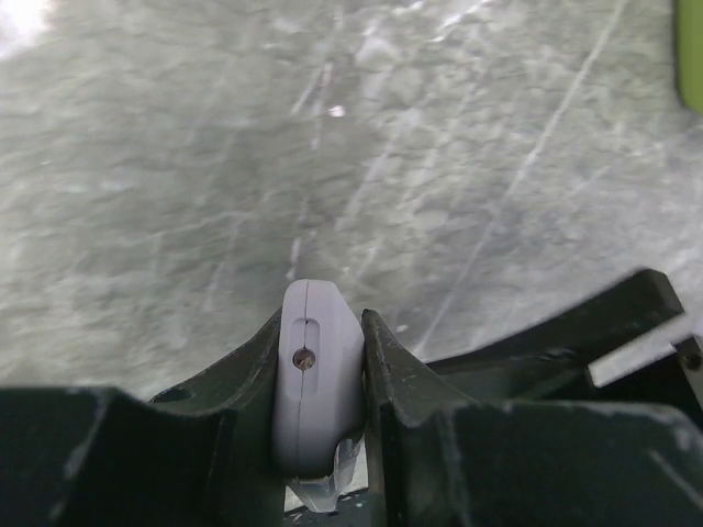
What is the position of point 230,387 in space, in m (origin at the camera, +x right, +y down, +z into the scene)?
(-0.022, 0.022, 0.079)

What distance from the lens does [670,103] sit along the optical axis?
13.78 inches

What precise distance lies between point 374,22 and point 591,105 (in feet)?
0.62

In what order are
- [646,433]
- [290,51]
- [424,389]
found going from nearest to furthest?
[646,433], [424,389], [290,51]

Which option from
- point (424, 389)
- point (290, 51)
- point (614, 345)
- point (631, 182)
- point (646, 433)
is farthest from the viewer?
point (631, 182)

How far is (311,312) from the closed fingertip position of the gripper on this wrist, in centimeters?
4.6

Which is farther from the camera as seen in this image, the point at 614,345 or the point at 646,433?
the point at 614,345

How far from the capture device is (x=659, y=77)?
1.083 feet

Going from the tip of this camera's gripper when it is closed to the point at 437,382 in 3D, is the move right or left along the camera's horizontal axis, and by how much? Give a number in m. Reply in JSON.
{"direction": "right", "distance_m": 0.023}

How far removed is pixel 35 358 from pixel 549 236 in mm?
329

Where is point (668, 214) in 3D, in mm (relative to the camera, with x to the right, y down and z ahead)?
(312, -51, 416)

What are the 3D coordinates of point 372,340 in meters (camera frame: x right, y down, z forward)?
(0.006, 0.019, 0.111)

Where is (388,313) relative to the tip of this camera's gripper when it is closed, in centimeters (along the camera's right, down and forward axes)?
(3.0, 1.2, 12.1)

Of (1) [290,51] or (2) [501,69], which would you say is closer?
(1) [290,51]

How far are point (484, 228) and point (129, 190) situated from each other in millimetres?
214

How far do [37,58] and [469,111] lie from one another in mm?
205

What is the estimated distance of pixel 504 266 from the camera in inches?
12.36

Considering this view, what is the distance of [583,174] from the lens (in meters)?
0.32

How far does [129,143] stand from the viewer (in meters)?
0.17

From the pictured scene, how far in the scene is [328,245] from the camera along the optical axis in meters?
0.23

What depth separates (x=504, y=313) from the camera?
0.33 meters

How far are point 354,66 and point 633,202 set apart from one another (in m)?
0.30

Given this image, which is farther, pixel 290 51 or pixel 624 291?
pixel 290 51

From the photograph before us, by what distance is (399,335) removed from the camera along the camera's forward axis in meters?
0.28

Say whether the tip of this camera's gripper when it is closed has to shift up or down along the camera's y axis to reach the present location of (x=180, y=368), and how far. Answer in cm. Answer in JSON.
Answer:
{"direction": "down", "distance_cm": 3.3}

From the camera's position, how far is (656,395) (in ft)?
0.56

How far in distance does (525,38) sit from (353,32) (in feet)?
0.39
